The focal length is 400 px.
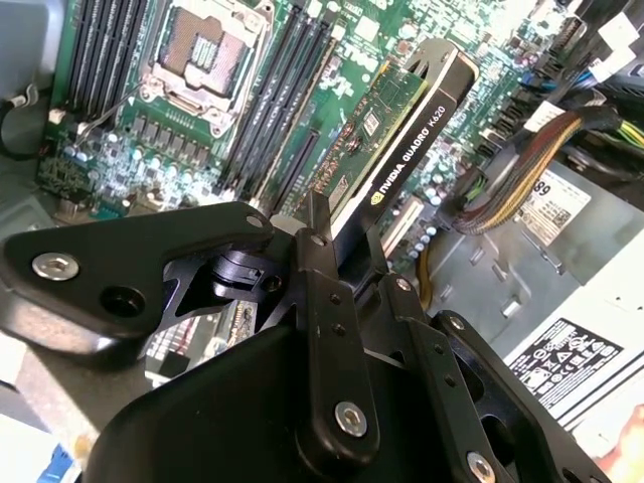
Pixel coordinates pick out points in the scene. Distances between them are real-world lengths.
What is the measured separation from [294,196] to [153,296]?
27.0 centimetres

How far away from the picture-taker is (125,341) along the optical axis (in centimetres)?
6.2

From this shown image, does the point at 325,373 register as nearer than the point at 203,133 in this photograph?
Yes

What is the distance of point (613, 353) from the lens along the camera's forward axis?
0.752 ft

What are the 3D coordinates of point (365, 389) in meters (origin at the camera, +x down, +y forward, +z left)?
(0.027, 0.071, -0.008)

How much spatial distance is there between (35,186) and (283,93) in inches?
8.71

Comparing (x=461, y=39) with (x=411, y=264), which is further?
(x=411, y=264)

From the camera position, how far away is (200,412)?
0.197ft

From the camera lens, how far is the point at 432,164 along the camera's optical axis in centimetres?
32.2

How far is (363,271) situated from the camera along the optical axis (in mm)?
134

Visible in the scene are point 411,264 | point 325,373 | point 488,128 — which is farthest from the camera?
point 411,264

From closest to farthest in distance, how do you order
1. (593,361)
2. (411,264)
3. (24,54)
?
1. (593,361)
2. (24,54)
3. (411,264)

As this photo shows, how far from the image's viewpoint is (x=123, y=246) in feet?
0.250

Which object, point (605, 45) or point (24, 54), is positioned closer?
point (605, 45)

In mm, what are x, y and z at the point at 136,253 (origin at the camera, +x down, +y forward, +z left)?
(2, 76, 36)

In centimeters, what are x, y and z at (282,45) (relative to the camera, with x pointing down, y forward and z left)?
(-13.7, 27.8, 2.7)

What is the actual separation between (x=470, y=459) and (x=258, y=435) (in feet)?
0.115

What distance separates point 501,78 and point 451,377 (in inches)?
10.87

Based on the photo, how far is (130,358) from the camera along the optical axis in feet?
0.214

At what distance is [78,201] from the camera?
0.332m

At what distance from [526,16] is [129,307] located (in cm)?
31.6

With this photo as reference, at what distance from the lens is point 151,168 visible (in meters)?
0.322

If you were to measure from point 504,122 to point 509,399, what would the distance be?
26.1cm
